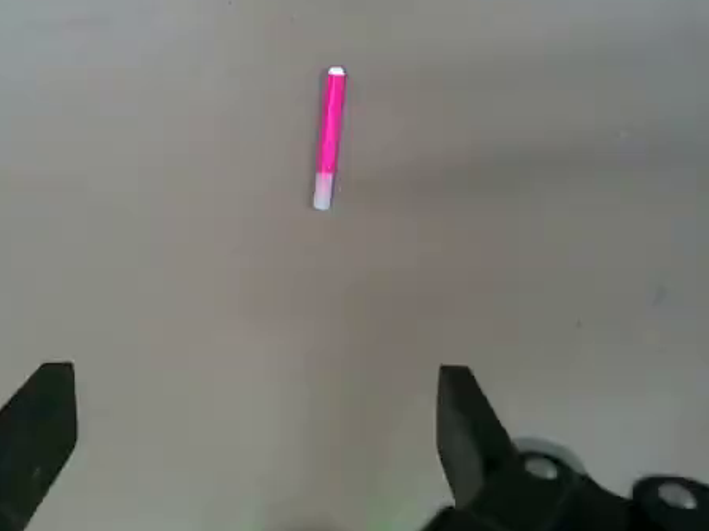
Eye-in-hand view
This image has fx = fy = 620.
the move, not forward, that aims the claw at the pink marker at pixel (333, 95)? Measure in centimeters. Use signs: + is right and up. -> +3.8, +7.1
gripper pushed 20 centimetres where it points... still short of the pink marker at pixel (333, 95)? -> Yep
